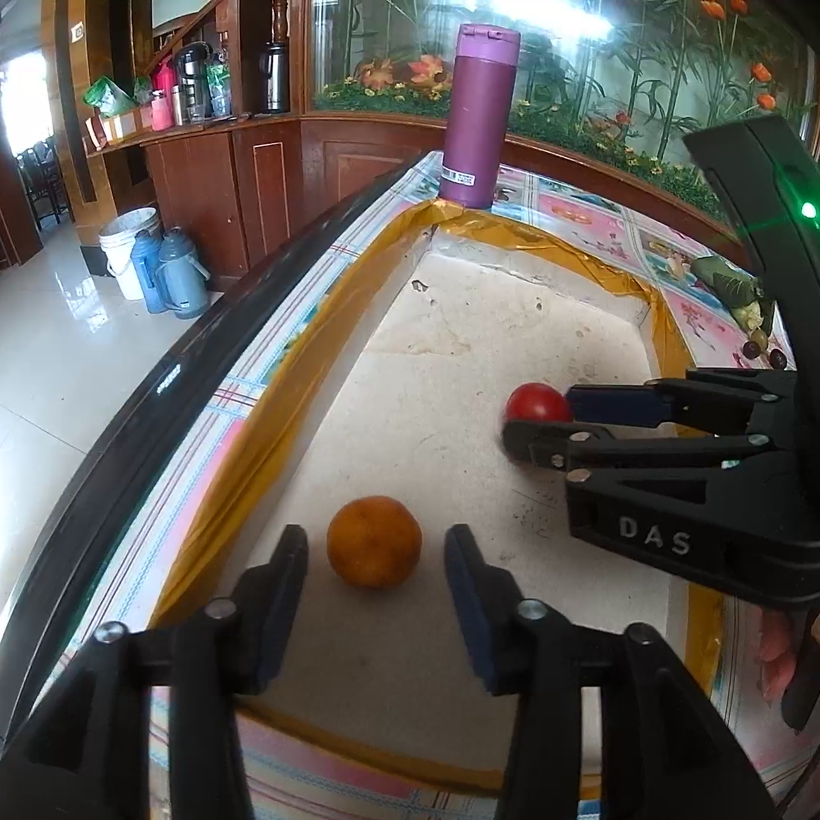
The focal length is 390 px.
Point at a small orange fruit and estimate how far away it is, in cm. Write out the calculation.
Location: (374, 539)
Edge pixels: (327, 542), (421, 542)
Size in pixels = 421 - 327 = 94 px
Physical size ≈ 2.9 cm
Depth = focal length × physical size / size in pixels = 390 × 2.9 / 94 = 12.0 cm
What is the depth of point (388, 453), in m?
0.167
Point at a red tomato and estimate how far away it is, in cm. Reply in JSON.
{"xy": [532, 402], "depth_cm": 15.7}
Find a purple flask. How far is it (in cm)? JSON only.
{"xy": [469, 180], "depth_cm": 33.2}
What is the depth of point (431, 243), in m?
0.254
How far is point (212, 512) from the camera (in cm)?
10.5
